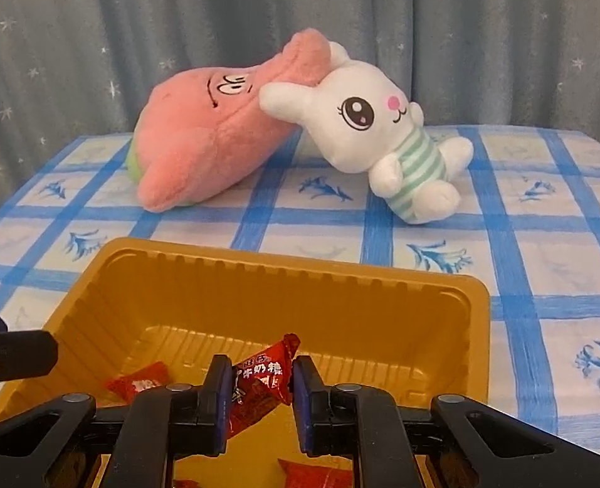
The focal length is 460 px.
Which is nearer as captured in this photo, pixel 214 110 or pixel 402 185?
pixel 402 185

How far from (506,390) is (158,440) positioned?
27.4 cm

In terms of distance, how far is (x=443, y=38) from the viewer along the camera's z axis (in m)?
0.553

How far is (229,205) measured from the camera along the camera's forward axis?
0.480 m

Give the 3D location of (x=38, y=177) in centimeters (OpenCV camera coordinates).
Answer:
(-37.0, -9.8, 59.0)

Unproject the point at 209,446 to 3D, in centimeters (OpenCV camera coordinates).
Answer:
(-1.8, 4.1, 8.7)

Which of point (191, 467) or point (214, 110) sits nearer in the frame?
point (191, 467)

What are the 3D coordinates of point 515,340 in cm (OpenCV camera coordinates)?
(15.8, 6.9, 31.2)

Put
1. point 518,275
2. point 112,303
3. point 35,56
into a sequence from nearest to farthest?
point 112,303, point 518,275, point 35,56

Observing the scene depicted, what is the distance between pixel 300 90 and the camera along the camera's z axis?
375mm

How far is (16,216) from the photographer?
0.511 metres

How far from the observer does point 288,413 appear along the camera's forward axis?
285 mm

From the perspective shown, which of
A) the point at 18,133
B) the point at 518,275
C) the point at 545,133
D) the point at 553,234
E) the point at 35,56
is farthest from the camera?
the point at 18,133

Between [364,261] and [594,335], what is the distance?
0.201 m

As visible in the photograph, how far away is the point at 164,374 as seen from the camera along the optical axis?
302mm

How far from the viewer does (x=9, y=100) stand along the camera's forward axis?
2.305 feet

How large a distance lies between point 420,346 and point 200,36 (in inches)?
21.46

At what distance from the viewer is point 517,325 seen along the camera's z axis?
0.323 metres

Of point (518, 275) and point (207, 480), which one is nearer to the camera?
point (207, 480)

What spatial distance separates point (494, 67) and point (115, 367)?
54.3cm

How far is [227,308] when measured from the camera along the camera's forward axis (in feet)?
1.055

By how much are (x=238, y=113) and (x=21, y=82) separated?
0.524 meters

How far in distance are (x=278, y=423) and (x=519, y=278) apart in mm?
227
